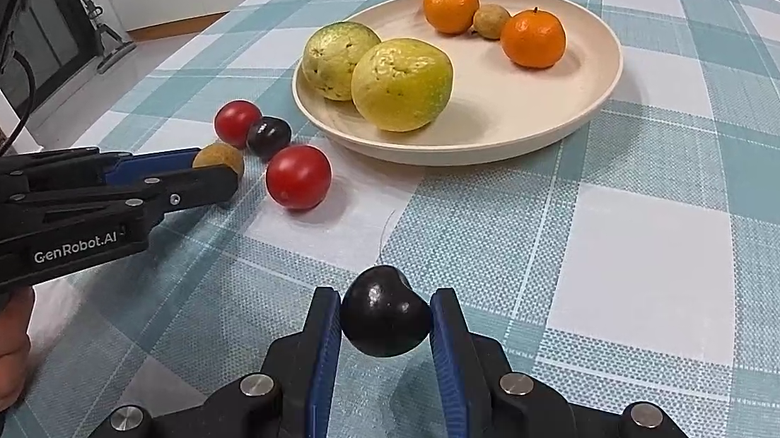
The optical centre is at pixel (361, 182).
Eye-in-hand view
Find the tangerine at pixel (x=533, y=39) in the camera frame (x right, y down, z forward) and report its coordinates in m.
(0.087, -0.093, 0.229)
